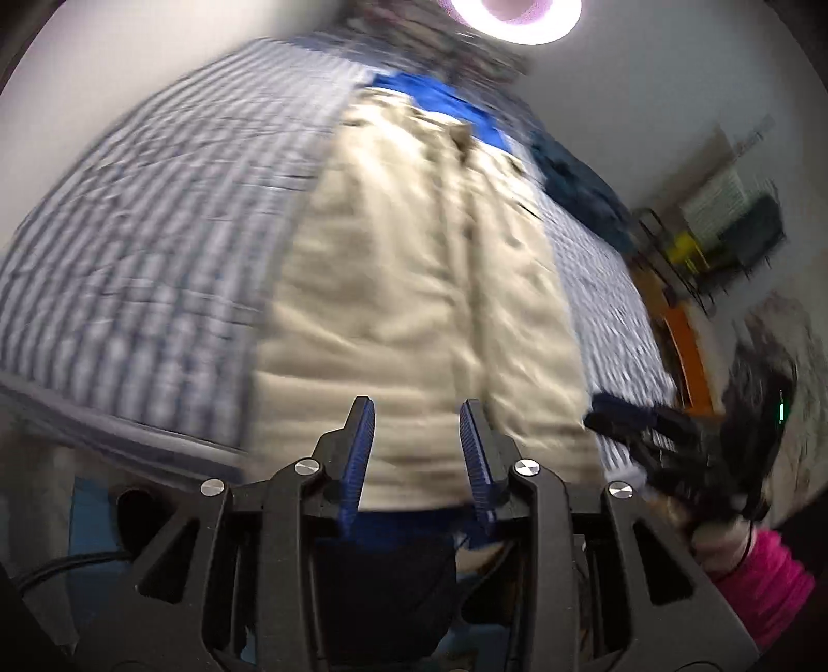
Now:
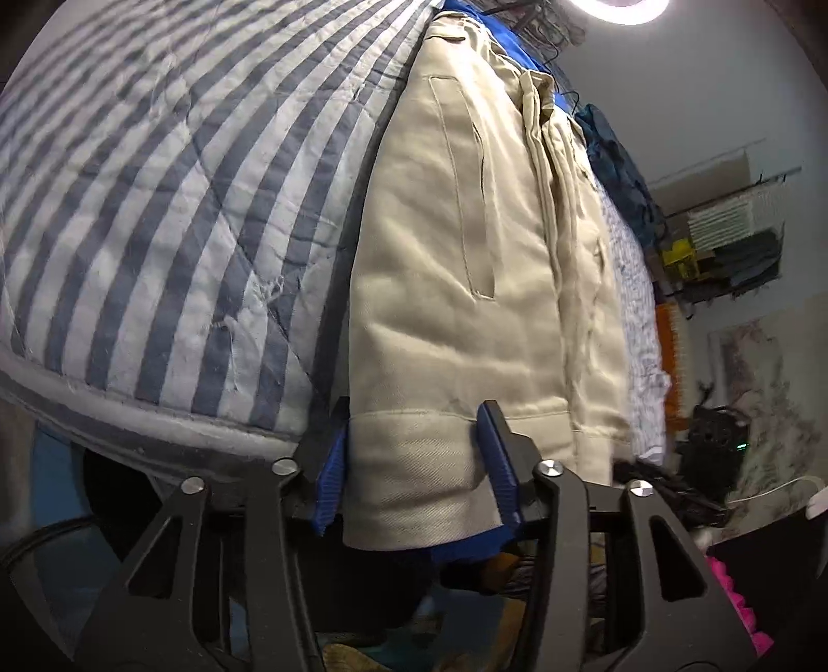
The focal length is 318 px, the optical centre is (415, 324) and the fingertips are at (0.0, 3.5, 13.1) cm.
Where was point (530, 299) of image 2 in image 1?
[420, 335]
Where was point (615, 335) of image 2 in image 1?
[563, 350]
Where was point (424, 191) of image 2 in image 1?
[308, 274]
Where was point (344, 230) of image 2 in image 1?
[261, 313]
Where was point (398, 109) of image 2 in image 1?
[301, 208]
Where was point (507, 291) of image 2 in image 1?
[388, 332]
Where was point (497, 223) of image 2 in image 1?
[382, 279]
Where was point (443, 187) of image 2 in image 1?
[326, 266]
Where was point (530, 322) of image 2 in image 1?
[419, 355]
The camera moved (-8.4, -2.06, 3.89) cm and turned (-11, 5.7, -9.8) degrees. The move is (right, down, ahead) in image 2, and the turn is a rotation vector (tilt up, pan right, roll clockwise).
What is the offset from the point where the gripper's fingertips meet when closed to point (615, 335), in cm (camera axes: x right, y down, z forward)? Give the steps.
In image 1: (563, 350)
Lens distortion: too large to triangulate
Estimated depth ≈ 27.1 cm
Right of the camera ≈ 19.9 cm
Down from the camera ≈ 1.2 cm
From the fingertips = (right, down, depth) - fingertips = (19.9, 1.2, 27.1) - (0.0, 3.5, 13.1) = (19.9, -2.3, 14.0) cm
Would the fingertips close on that exact spot? no
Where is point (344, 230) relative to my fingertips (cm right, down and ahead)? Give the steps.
In image 1: (261, 313)
Lens distortion: too large to triangulate
Estimated depth ≈ 13.8 cm
Right of the camera ≈ -3.2 cm
Down from the camera ≈ -4.2 cm
From the fingertips = (right, down, depth) - fingertips = (-3.2, -4.2, 13.8) - (0.0, 3.5, 13.1) = (-3.2, -7.7, 0.7) cm
Would the fingertips close on that exact spot? no
